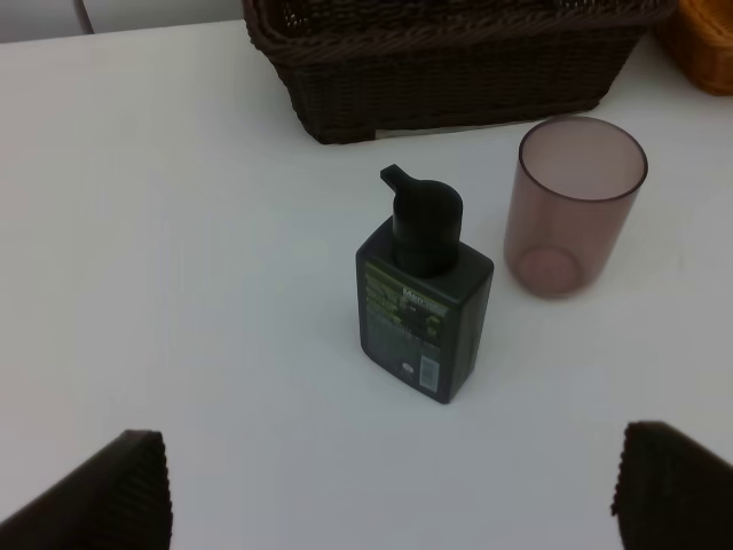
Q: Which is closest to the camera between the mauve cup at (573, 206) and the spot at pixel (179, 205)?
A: The nearer one is the mauve cup at (573, 206).
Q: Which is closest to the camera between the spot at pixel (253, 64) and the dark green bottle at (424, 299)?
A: The nearer one is the dark green bottle at (424, 299).
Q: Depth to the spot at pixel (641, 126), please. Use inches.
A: The depth is 21.4 in.
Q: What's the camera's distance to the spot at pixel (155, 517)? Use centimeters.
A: That's 11.3 cm.
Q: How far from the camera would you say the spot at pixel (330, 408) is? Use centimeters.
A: 40.2 cm.
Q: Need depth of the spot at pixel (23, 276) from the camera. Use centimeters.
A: Somewhere near 46.4 cm.
